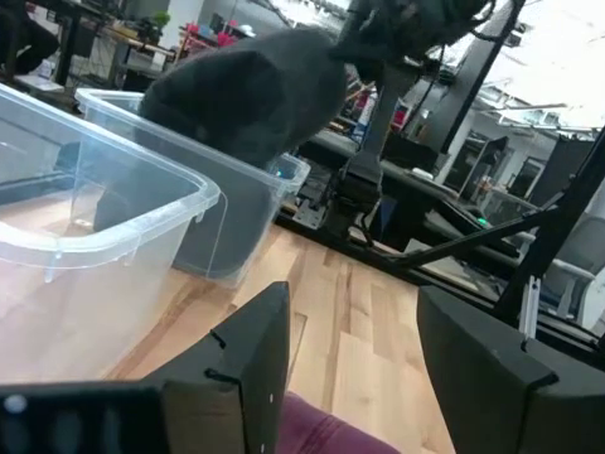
1. Report the depth value at point 372,289.
About 66.8 cm
2. Report the depth value at point 519,413.
About 6.2 cm
3. Report the depth value at point 88,160.
About 37.4 cm
4. Report the depth value at point 136,346.
About 34.1 cm
5. Report the depth value at point 46,135.
About 37.3 cm
6. Report the depth value at point 308,53.
About 50.2 cm
7. Camera distance of point 431,209?
About 107.0 cm
8. How far do you reckon point 136,346 is from point 372,289?
About 41.3 cm
